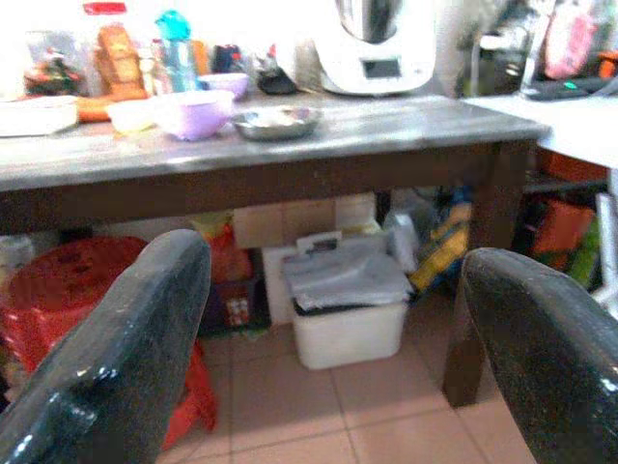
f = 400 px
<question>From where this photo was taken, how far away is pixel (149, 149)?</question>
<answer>~0.620m</answer>
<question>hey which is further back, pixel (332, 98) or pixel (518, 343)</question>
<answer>Pixel (332, 98)</answer>
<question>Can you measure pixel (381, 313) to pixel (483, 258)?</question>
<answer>~1.014m</answer>
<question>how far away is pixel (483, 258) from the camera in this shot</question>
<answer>~0.095m</answer>
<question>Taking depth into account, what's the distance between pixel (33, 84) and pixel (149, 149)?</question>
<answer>~0.538m</answer>
